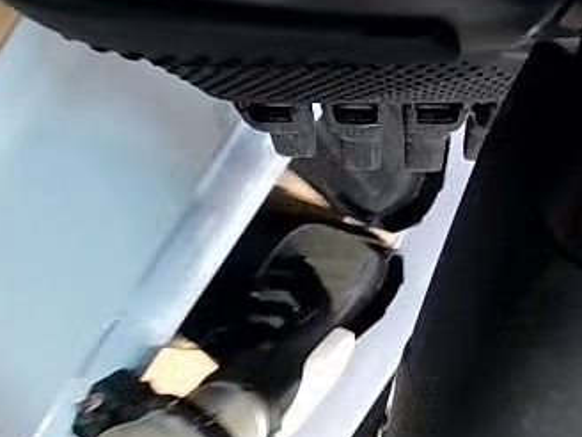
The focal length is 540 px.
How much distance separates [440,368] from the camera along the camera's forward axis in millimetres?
72

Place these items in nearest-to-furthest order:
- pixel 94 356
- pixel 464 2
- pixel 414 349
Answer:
pixel 464 2
pixel 414 349
pixel 94 356

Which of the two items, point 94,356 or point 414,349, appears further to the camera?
point 94,356

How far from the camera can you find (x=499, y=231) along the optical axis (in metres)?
0.06

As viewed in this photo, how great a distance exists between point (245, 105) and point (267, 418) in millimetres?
256

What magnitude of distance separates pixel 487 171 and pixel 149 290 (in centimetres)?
27.2

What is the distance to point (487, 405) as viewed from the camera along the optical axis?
0.07 metres

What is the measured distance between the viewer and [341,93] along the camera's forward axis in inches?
3.42

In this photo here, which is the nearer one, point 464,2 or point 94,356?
point 464,2

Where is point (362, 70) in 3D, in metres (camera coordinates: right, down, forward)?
(0.010, -0.020, 0.073)

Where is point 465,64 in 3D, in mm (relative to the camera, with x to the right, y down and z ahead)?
(22, -20, 65)

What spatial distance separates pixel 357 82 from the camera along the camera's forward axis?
8.0 cm

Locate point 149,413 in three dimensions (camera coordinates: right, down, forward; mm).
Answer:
(-66, 95, 291)

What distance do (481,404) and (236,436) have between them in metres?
0.25

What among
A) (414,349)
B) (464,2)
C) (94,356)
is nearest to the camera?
(464,2)

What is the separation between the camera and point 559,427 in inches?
2.46

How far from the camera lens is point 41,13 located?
0.218ft

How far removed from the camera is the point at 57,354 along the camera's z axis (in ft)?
1.16

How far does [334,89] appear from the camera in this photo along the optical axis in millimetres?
85

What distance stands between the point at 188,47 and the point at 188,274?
0.24 metres

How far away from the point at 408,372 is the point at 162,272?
0.24m
